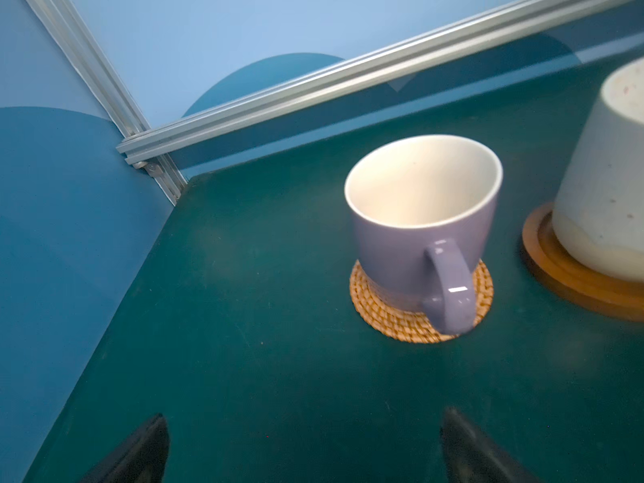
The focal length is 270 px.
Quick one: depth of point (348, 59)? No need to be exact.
Approximately 37 cm.
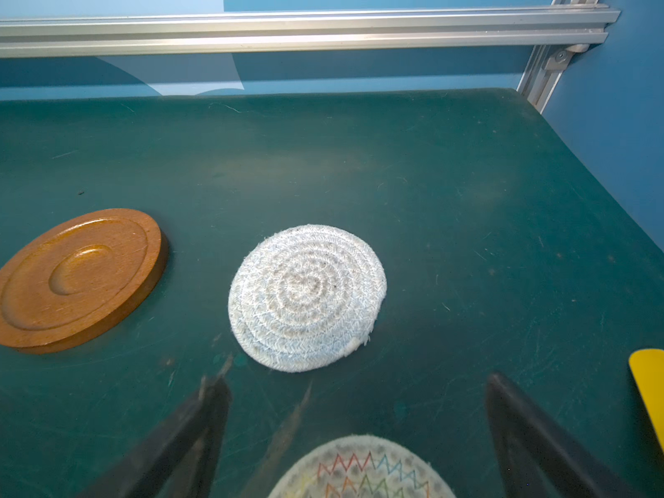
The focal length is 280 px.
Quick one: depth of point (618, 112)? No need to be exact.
Approximately 27 cm.
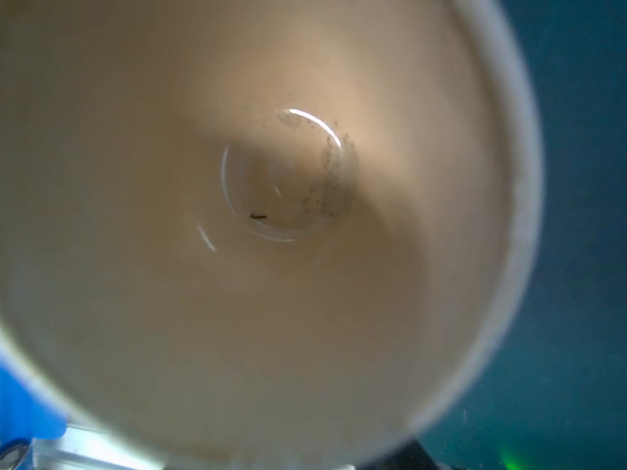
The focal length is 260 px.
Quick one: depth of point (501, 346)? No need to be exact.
Approximately 14 cm.
